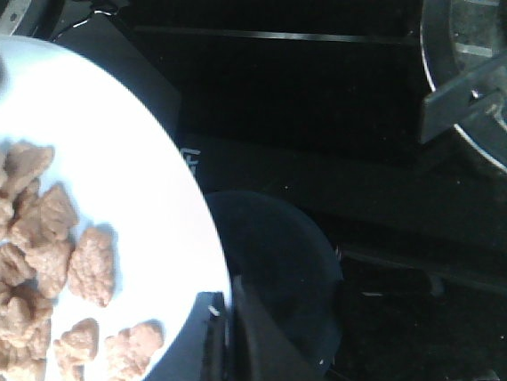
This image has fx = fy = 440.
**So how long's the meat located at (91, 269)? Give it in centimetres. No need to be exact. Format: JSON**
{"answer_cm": 2}

